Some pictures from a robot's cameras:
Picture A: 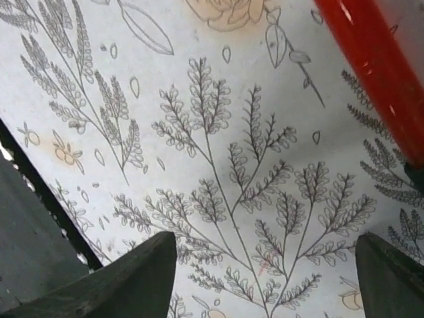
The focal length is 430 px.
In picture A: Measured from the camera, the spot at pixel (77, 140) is 17.7 cm away.
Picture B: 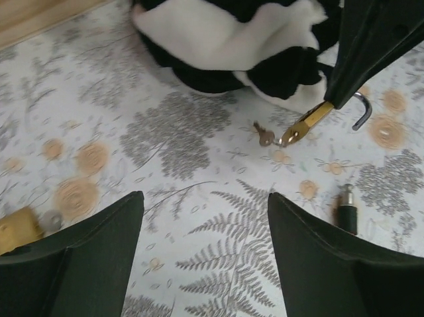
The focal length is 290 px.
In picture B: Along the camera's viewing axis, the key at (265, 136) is 29.5 cm out.
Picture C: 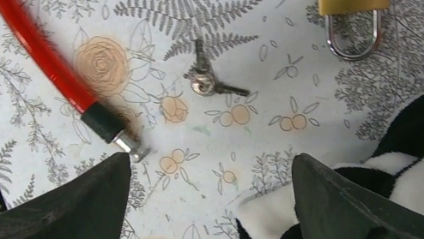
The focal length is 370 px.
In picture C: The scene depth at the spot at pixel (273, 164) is 23.9 cm.
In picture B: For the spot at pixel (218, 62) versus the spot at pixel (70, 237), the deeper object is the spot at pixel (218, 62).
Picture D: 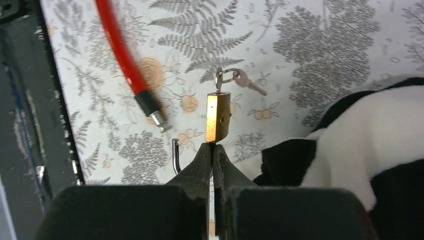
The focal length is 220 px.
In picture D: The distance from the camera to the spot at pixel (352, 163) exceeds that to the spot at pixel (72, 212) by 10.7 cm.
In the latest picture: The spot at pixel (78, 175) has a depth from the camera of 26.9 cm.
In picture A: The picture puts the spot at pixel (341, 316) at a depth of 16.4 cm.
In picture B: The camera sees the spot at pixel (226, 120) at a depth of 29.7 cm.
